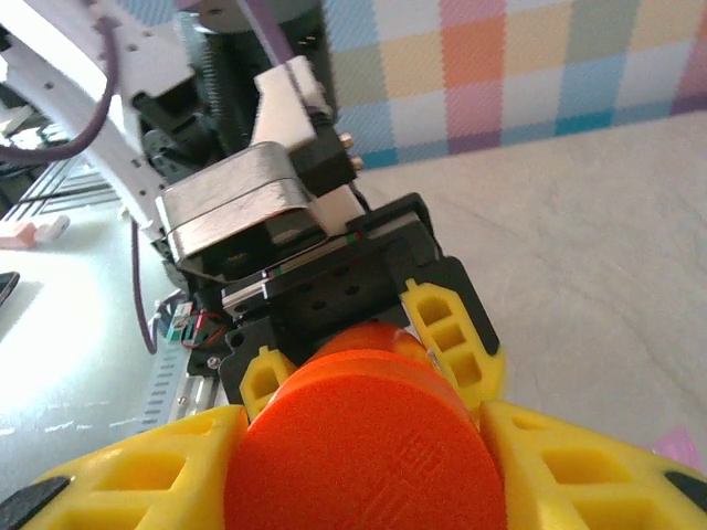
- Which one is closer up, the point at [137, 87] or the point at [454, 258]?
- Between the point at [137, 87] and the point at [454, 258], the one more in the foreground is the point at [454, 258].
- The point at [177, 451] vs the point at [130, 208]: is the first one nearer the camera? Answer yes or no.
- Yes.
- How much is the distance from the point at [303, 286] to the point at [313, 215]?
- Measured point to point, the point at [303, 286] and the point at [313, 215] are 5.9 cm apart.
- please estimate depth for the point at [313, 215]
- Measured from the camera, the point at [313, 215] is 12.9 cm away.
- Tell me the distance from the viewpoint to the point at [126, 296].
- Looking through the camera, the point at [126, 296] is about 59.8 cm away.
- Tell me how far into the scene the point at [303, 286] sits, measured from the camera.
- The point at [303, 286] appears at a camera distance of 18.3 cm.
